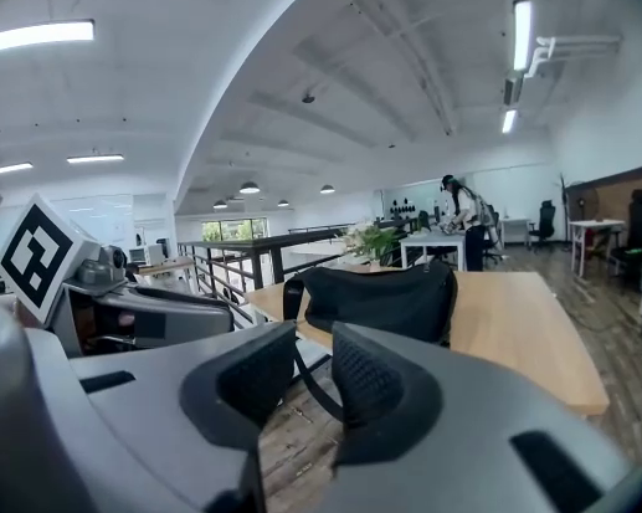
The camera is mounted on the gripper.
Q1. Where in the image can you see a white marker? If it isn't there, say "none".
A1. none

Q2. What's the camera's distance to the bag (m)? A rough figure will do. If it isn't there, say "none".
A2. 0.5 m

